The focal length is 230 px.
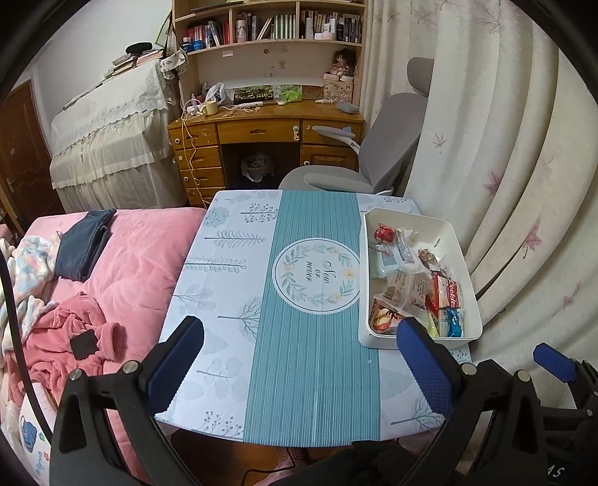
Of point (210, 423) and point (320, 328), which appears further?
point (320, 328)

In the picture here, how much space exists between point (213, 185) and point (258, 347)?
51.61 inches

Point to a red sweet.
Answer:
(385, 234)

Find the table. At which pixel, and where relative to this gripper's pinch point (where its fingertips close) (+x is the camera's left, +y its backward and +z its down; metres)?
[232, 292], offset (0.136, -0.338, 0.048)

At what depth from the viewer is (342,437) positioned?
0.286m

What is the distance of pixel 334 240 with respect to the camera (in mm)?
567

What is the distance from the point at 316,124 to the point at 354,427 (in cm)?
128.1

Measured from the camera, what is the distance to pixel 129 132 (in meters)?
1.011

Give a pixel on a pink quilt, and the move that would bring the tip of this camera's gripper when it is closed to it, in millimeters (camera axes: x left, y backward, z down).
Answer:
(123, 262), offset (627, -530, -2)

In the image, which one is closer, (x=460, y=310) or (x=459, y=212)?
(x=460, y=310)

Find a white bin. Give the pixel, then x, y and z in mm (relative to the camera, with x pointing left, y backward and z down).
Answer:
(448, 243), at (-389, -494, -26)

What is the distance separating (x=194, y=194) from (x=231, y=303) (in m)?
1.298

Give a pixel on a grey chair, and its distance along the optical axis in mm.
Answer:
(378, 157), 837 mm

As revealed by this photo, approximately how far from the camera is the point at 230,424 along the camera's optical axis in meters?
0.295

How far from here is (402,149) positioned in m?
0.664

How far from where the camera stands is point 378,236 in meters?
0.509

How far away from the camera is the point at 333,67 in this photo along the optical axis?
1153 mm

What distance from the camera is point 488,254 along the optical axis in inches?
13.64

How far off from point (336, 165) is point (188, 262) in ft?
3.522

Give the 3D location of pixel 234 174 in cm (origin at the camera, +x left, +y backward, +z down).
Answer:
(44.5, -152.3, -56.3)

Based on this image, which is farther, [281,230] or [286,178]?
[286,178]

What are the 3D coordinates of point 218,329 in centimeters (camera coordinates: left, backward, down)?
(15.2, -41.2, 15.0)
